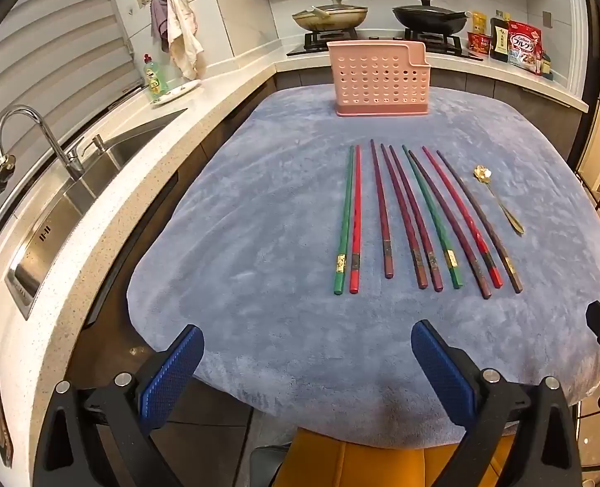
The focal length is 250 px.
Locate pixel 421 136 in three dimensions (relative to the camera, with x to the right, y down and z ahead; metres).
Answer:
(0.197, -0.175, 0.355)

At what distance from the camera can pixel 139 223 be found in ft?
1.06

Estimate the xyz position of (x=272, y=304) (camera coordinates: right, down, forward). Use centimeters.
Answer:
(-2.5, 5.5, 22.3)

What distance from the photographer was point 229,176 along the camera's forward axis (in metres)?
0.36

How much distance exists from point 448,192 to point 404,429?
0.26 m

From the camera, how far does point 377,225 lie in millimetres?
257

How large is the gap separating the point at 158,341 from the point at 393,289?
24.0 cm

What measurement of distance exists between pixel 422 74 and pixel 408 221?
32.0 cm

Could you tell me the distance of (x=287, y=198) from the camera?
1.003ft

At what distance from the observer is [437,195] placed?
267 mm

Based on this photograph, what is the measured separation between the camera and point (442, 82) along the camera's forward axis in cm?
63.9

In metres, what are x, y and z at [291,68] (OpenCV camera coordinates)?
(-0.032, -0.603, 0.724)

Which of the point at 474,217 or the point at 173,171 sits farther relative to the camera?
the point at 173,171

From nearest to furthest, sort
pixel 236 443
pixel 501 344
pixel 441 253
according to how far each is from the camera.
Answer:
pixel 501 344
pixel 441 253
pixel 236 443

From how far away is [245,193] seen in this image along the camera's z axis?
32.9 centimetres

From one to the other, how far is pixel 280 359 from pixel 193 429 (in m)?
0.49

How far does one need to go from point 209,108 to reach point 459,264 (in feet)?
1.73

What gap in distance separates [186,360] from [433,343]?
0.330ft

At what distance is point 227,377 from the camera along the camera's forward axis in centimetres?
19.3

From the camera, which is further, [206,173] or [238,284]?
[206,173]

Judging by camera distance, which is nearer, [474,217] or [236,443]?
[474,217]

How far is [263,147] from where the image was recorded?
401 millimetres

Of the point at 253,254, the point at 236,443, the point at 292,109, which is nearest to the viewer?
the point at 253,254
